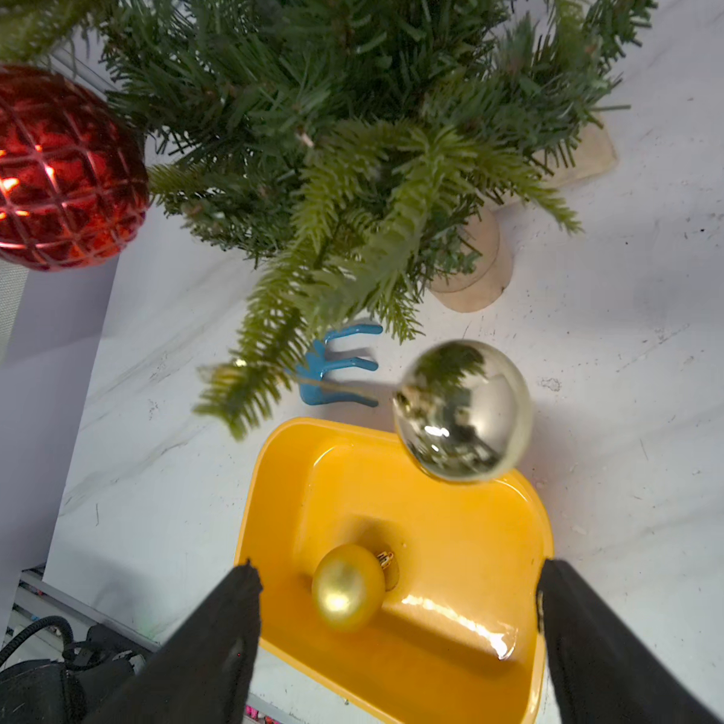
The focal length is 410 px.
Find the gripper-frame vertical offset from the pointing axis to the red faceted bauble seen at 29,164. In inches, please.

3.2 in up

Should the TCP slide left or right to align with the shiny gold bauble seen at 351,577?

left

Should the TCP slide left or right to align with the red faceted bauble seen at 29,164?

left

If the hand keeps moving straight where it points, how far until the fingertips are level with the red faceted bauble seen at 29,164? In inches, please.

2.6 in

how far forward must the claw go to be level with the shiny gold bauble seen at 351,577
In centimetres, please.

15.3 cm

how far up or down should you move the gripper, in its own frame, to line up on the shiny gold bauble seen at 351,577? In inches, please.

8.1 in down

